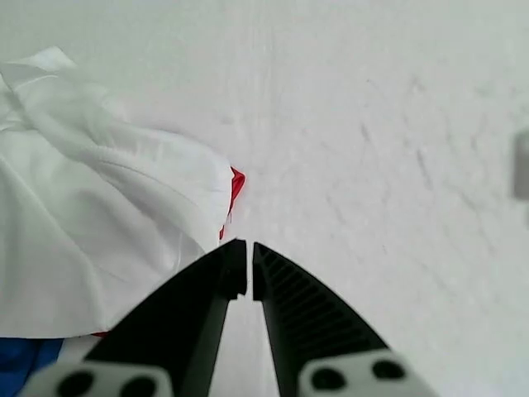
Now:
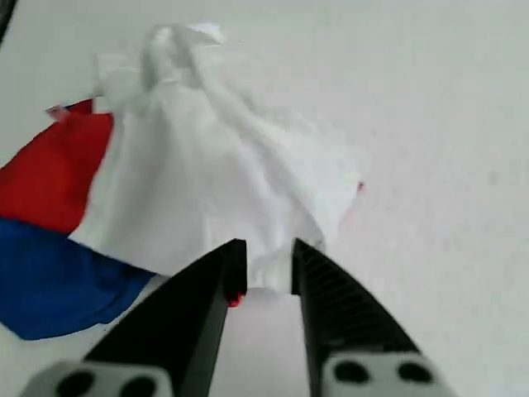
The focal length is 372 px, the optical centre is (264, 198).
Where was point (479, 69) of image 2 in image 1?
[337, 27]
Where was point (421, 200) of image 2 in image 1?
[313, 175]
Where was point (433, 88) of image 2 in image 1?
[297, 57]
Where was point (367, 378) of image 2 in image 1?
on the gripper
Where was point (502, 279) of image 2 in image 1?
[407, 231]
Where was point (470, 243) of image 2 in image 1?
[369, 205]
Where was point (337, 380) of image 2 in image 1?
on the gripper
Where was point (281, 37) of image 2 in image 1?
[136, 43]
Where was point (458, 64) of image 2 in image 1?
[315, 26]
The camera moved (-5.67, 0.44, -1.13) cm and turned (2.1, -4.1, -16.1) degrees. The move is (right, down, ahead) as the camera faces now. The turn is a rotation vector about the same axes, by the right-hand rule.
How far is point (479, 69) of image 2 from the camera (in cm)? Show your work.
Match in image 1: (337, 27)
Lens distortion: small
With the camera's turn undone = (337, 27) rotated by (-2.1, 4.1, 16.1) degrees = (407, 70)
Disparity in x = 407 − 479 = -72 px
Pixels from centre = 407 − 264 = 143 px
Depth = (focal length × move right − pixels from centre × move ahead) ÷ disparity = (372 × (-5.67) − 143 × (-1.13)) ÷ (-72) = (-2109.24 − (-161.59)) ÷ (-72) = -1947.65 ÷ (-72) = 27.1 cm
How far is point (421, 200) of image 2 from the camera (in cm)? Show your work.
Match in image 1: (313, 175)
Lens distortion: small
With the camera's turn undone = (313, 175) rotated by (-2.1, 4.1, 16.1) degrees = (343, 207)
Disparity in x = 343 − 421 = -78 px
Pixels from centre = 343 − 264 = 79 px
Depth = (focal length × move right − pixels from centre × move ahead) ÷ disparity = (372 × (-5.67) − 79 × (-1.13)) ÷ (-78) = (-2109.24 − (-89.27)) ÷ (-78) = -2019.97 ÷ (-78) = 25.9 cm
